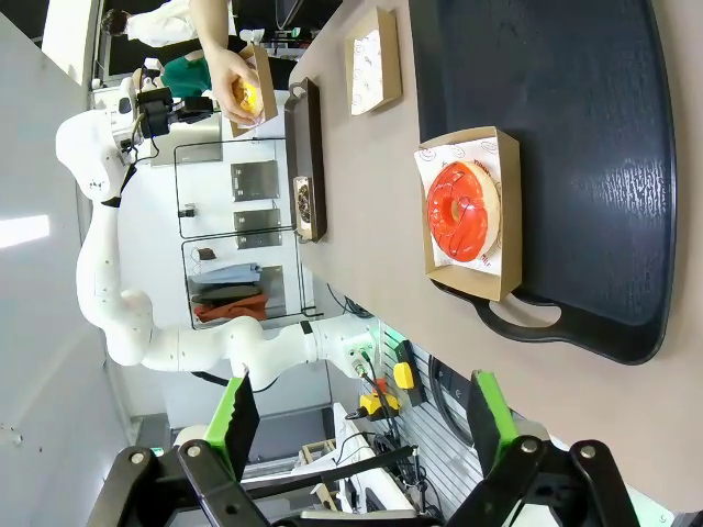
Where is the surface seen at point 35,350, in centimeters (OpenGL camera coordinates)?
(-226.9, -55.2, -212.9)

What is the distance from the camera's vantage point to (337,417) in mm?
1351

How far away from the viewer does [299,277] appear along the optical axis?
14.354ft

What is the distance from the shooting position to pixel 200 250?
395.7 cm

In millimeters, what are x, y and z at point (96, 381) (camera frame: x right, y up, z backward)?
(-2598, -1085, -3283)

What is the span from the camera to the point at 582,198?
0.257 m

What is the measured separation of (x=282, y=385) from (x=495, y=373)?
4400mm

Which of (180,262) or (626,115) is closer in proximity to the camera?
(626,115)

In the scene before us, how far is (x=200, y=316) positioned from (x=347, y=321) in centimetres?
336.5

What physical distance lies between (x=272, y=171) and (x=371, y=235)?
364.4 cm

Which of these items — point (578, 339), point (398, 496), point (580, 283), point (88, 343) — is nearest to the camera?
point (578, 339)

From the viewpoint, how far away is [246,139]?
12.703ft

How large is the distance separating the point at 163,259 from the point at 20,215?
1855 millimetres

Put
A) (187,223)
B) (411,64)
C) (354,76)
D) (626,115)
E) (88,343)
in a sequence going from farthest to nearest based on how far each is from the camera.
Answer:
(187,223)
(88,343)
(354,76)
(411,64)
(626,115)

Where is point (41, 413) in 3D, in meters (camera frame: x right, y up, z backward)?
(-2.208, -0.984, -2.036)

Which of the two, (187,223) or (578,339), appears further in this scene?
(187,223)

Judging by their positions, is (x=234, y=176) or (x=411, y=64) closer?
(x=411, y=64)

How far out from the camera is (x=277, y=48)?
2633mm

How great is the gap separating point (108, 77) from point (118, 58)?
0.738 feet

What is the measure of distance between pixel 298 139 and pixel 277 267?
334.3cm

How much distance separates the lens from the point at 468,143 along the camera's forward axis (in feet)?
1.116

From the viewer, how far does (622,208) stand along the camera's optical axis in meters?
0.225

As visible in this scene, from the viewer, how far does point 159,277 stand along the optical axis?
3854mm
